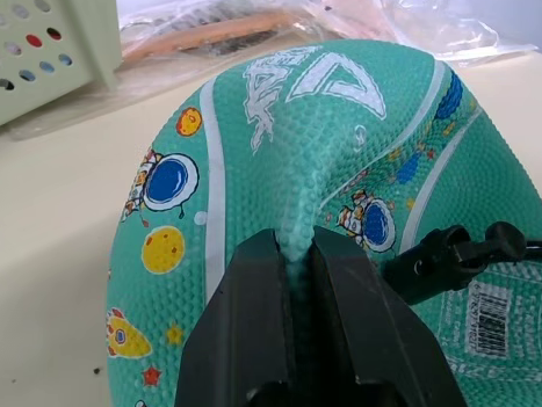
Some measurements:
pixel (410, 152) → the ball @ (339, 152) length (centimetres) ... 5.9
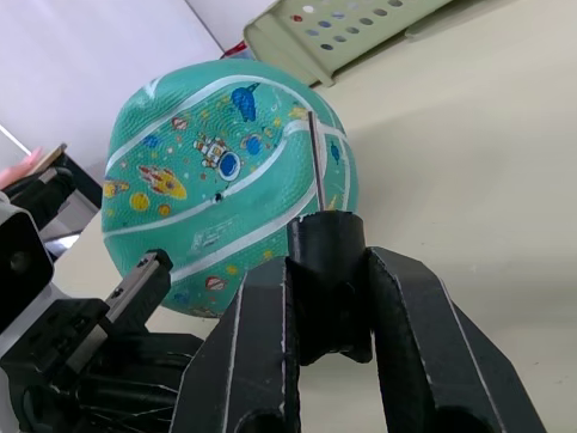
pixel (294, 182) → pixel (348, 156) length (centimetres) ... 4.6
